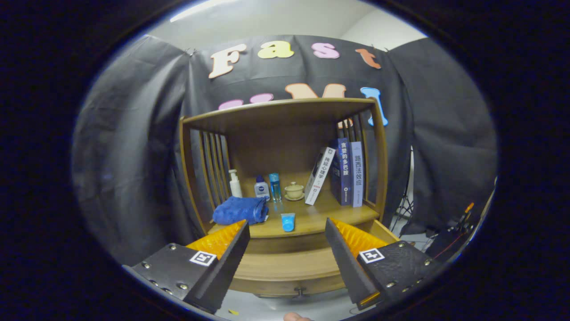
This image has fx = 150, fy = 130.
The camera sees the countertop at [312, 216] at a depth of 43.9 cm.
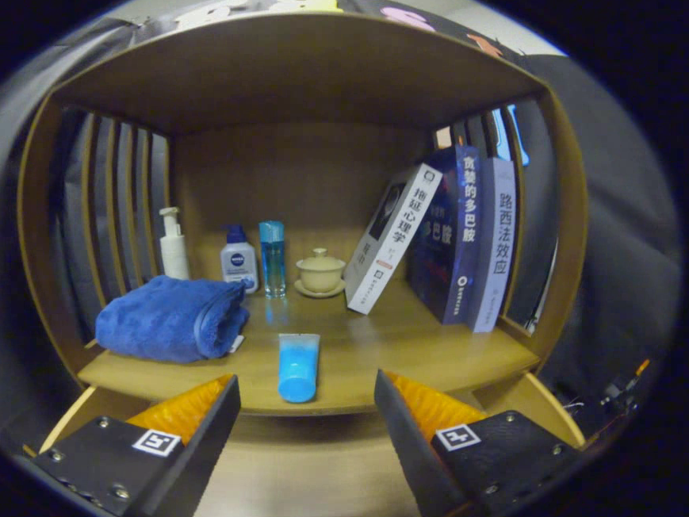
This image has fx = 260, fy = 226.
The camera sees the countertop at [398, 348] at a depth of 27.2 cm.
